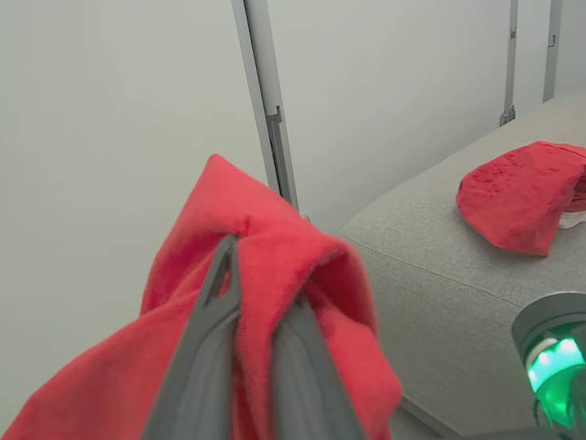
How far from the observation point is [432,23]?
3.418 feet

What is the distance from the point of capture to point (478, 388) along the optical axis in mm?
461

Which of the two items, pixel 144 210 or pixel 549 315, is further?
pixel 144 210

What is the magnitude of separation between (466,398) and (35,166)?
25.23 inches

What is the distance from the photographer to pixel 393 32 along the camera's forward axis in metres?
0.95

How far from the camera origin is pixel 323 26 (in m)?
0.80

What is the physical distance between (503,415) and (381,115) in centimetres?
73.7

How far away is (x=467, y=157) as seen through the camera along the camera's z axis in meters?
0.74

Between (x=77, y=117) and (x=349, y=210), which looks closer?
(x=77, y=117)

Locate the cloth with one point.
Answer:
(262,263)

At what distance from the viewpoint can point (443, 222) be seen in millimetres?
546

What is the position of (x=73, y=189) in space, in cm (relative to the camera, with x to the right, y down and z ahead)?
(-32.8, -4.6, 55.0)

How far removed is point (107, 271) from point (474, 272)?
0.54m

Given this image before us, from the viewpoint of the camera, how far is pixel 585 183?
17.50 inches

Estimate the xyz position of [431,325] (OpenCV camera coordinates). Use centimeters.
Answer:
(17.0, 13.0, 48.7)

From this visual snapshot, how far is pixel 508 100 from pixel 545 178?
1.25 metres

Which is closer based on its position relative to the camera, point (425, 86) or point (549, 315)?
point (549, 315)

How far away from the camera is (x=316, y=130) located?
34.04 inches
